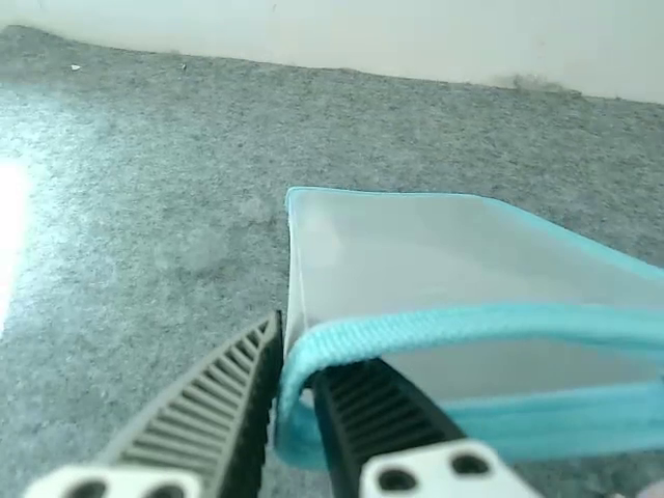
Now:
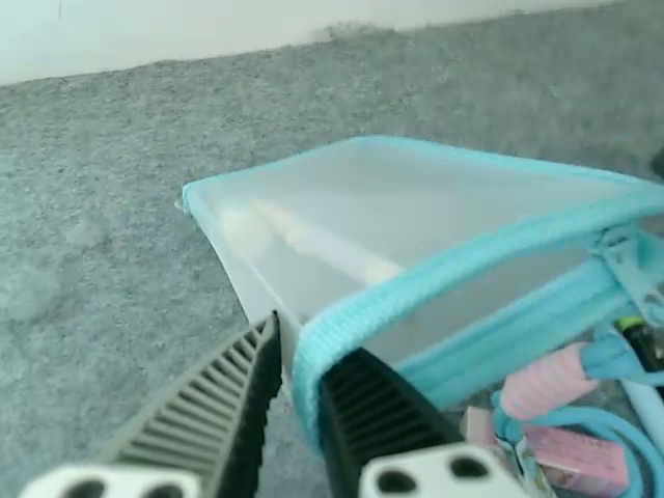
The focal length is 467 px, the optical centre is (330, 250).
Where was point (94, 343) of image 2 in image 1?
[249, 312]
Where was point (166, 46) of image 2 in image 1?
[355, 56]
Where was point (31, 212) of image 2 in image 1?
[209, 175]
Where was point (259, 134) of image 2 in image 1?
[428, 160]
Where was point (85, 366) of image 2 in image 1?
[237, 330]
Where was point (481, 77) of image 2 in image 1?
out of view
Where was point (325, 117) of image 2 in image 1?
[495, 161]
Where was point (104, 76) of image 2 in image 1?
[290, 69]
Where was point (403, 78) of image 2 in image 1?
[582, 142]
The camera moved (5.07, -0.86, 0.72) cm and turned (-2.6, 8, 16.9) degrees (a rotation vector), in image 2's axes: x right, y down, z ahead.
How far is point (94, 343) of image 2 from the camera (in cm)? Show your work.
In image 1: (249, 312)
Lens distortion: small
Corrected for the turn = (249, 312) rotated by (2.6, -8, -16.9) degrees = (201, 324)
Disparity in x = 201 - 94 = 107 px
Pixels from centre = 201 - 330 = -129 px
Depth = (focal length * move right - pixels from centre * move ahead) / disparity = (467 * 5.07 - (-129) * 0.72) / 107 = (2367.69 - (-92.88)) / 107 = 2460.57 / 107 = 23.0 cm
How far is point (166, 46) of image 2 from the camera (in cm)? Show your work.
In image 1: (355, 56)
Lens distortion: small
Corrected for the turn = (355, 56) rotated by (2.6, -8, -16.9) degrees = (228, 40)
Disparity in x = 228 - 166 = 62 px
Pixels from centre = 228 - 330 = -102 px
Depth = (focal length * move right - pixels from centre * move ahead) / disparity = (467 * 5.07 - (-102) * 0.72) / 62 = (2367.69 - (-73.44)) / 62 = 2441.13 / 62 = 39.4 cm
